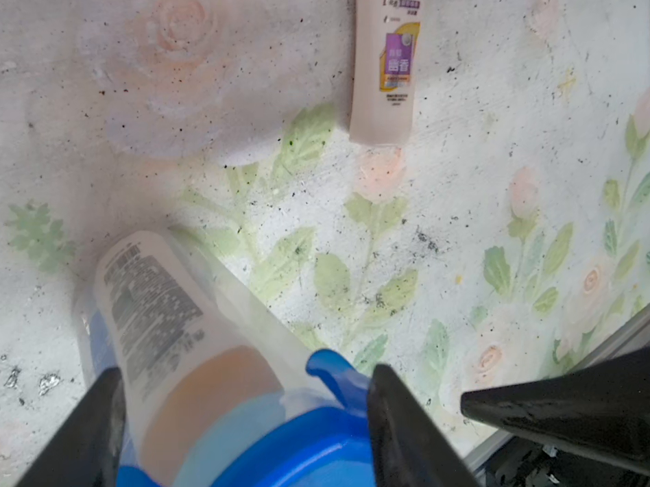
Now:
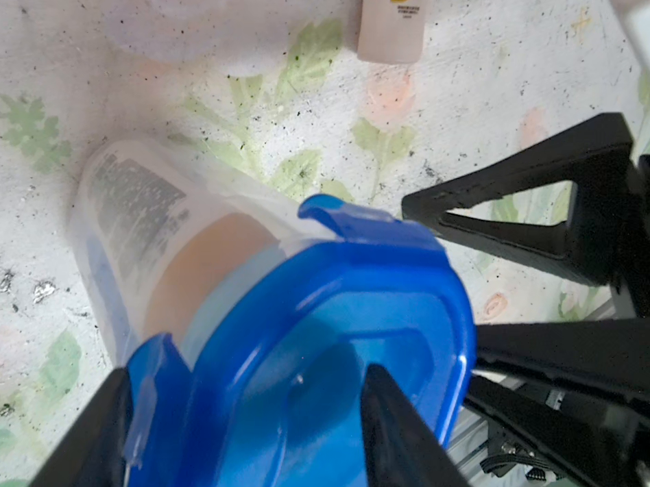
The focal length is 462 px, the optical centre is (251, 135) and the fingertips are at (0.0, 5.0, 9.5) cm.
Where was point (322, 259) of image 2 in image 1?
[324, 426]
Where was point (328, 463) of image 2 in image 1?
out of view
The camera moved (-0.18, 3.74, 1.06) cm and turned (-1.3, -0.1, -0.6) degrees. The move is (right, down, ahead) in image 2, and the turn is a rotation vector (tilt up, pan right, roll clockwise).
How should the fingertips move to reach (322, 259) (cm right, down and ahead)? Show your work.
Same point in image 1: (324, 426)
Lens distortion: small
Without the rotation = (324, 426) rotated by (1.3, 0.1, 0.6) degrees = (321, 412)
Parallax in y = 412 − 259 = 153 px
Pixels from centre = 412 − 135 = 277 px
Depth = (focal length × move down − pixels from centre × move ahead) / parallax = (462 × 3.74 − 277 × 1.06) / 153 = (1727.88 − 293.62) / 153 = 1434.26 / 153 = 9.4 cm
Right of the camera = (x − centre x) × depth / focal length = (322 − 251) × 9.4 / 462 = 1.4 cm
Down from the camera = (y − centre y) × depth / focal length = (259 − 135) × 9.4 / 462 = 2.5 cm
From the fingertips = (right, down, depth) − fingertips = (1.4, 2.5, 9.4) − (0.0, 5.0, 9.5) = (1.4, -2.5, -0.1) cm
Would closing now pinch that exact spot? no
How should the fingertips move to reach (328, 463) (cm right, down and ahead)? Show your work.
Same point in image 1: out of view, so can't triangulate
Estimated depth ≈ 10.3 cm
Right of the camera ≈ 1.7 cm
Down from the camera ≈ 6.9 cm
From the fingertips = (right, down, depth) − fingertips = (1.7, 6.9, 10.3) − (0.0, 5.0, 9.5) = (1.7, 1.9, 0.8) cm
Would closing now pinch that exact spot? no
